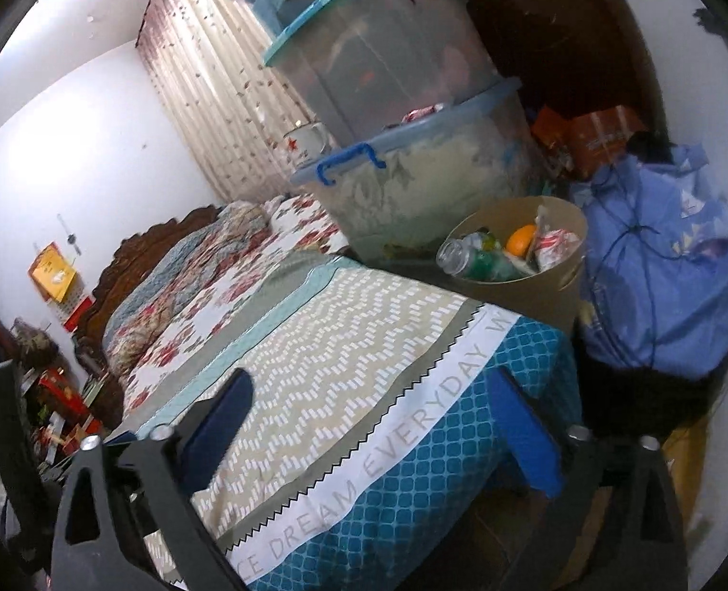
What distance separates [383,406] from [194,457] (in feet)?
0.628

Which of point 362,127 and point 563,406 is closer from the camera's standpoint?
point 563,406

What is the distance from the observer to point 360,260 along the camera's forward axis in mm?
746

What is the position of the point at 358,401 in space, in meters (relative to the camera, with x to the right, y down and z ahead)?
(-0.005, 0.099, 0.263)

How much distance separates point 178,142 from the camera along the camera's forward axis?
2.008 metres

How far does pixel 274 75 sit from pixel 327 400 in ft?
5.082

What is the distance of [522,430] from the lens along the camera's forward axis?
82 mm

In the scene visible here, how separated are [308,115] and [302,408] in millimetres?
1397

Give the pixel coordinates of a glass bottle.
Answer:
(454, 256)

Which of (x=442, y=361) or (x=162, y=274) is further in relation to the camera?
(x=162, y=274)

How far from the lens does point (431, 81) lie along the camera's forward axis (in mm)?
393

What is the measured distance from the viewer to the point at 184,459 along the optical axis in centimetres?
6.3

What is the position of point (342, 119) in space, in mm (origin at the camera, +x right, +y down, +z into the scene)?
(-45, -366, 533)

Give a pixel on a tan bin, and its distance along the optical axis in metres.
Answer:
[528, 292], 0.300 metres

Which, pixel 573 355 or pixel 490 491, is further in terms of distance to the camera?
pixel 573 355

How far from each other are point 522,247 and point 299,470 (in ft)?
1.288

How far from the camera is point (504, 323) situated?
24.7cm

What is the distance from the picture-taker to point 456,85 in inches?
16.46

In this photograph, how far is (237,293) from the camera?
3.398 feet
